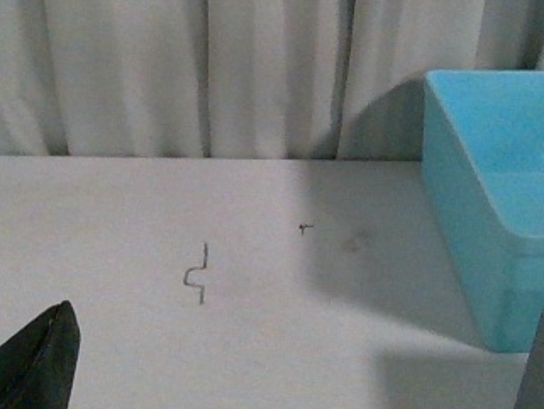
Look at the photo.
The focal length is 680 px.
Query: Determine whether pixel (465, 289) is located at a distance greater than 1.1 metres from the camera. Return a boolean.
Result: false
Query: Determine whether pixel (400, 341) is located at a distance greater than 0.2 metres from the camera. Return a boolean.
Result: true
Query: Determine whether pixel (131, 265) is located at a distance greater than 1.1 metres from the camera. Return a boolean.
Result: false
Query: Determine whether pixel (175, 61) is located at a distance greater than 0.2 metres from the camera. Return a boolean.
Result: true
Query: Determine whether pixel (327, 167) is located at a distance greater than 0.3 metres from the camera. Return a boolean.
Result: true
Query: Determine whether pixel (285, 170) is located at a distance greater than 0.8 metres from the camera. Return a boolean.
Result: false
